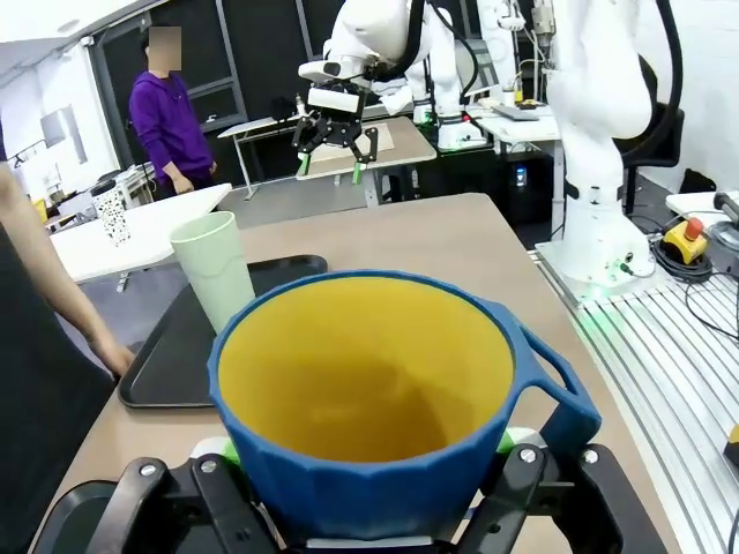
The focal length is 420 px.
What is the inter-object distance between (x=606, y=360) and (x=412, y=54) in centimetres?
56.9

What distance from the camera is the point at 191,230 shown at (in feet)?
1.667

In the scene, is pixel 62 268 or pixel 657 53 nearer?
pixel 62 268

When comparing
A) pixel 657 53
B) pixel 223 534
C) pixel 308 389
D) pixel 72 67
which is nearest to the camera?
pixel 223 534

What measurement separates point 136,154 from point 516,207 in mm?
4330

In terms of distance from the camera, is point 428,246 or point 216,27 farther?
point 216,27

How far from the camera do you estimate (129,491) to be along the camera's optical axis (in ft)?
0.261

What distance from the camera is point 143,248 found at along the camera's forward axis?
98.8 centimetres

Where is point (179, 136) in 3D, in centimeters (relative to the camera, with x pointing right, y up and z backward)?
(-104.0, 81.1, -204.6)

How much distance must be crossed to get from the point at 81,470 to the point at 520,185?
9.077 feet

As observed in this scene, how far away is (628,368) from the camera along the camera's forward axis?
0.546 m

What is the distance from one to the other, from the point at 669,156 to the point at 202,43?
4.598 m

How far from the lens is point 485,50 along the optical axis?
2625 millimetres

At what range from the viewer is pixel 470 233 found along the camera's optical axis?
27.90 inches

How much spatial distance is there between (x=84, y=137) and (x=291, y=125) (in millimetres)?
2685

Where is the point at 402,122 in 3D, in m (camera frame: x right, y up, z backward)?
(0.207, 0.985, -2.424)

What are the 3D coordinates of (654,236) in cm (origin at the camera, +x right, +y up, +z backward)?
(67.0, 11.3, -81.7)

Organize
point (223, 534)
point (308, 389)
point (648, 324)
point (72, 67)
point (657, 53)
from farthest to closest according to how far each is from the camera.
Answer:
1. point (72, 67)
2. point (657, 53)
3. point (648, 324)
4. point (308, 389)
5. point (223, 534)

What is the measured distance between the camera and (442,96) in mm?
1718

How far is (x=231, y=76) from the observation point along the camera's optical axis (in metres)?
4.144

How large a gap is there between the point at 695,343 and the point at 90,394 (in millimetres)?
925

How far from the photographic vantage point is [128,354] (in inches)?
23.60

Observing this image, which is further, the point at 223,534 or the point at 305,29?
the point at 305,29
